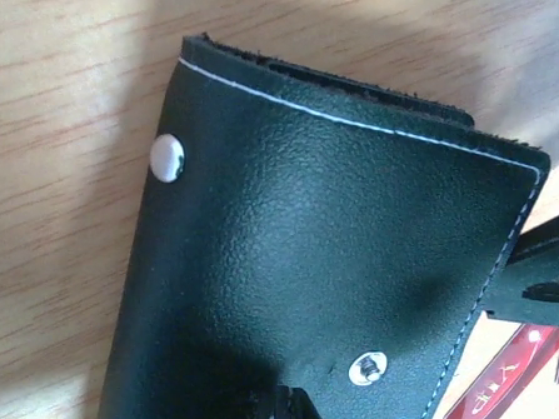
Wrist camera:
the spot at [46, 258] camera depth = 7.4 cm.
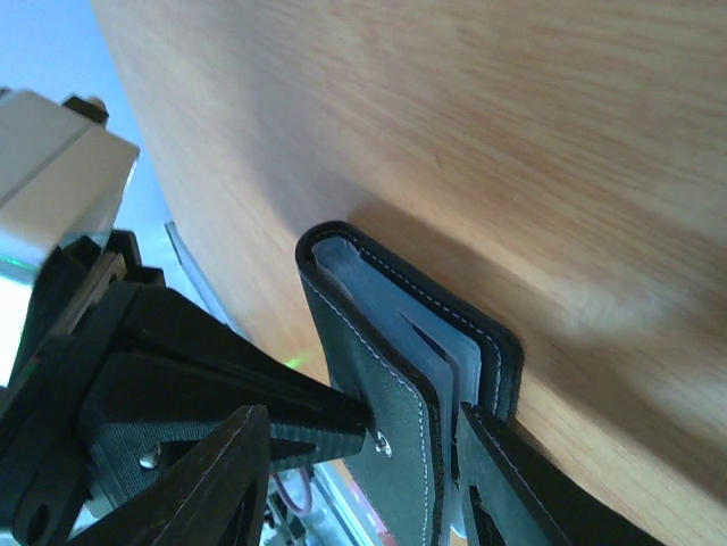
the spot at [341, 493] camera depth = 37.3 cm.
